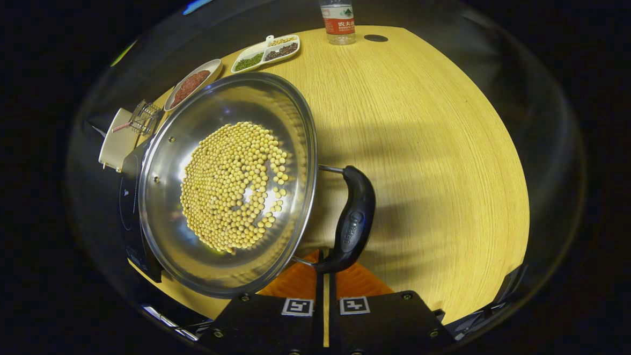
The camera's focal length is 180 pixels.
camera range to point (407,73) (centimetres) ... 20.9
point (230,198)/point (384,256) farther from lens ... point (230,198)
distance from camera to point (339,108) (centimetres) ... 20.8
